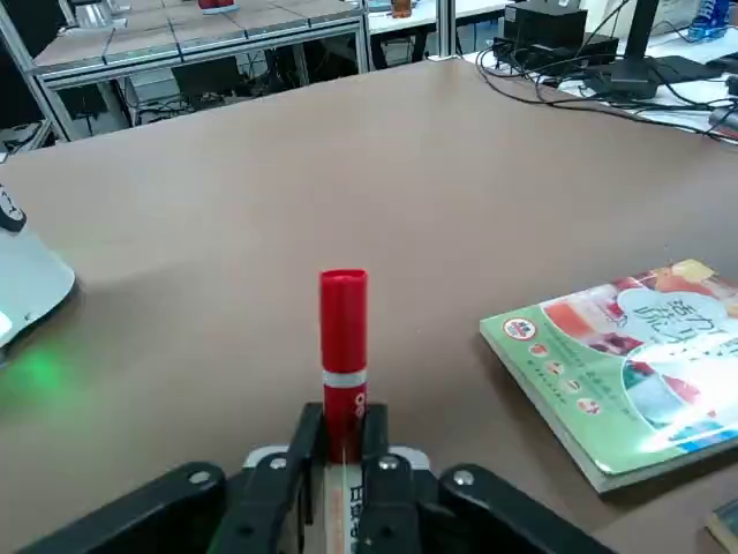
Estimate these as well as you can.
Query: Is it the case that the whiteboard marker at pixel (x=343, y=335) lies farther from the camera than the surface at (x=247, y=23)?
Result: No.
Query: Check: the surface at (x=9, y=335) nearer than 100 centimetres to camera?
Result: Yes.
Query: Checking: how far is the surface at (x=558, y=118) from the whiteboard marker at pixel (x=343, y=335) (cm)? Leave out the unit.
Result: 82.9
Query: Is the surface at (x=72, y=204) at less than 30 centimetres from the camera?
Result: No.
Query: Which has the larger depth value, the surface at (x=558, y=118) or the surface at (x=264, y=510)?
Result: surface at (x=558, y=118)
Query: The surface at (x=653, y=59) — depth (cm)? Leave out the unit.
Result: 99.3
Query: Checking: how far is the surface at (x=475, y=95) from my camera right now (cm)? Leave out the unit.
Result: 96.7
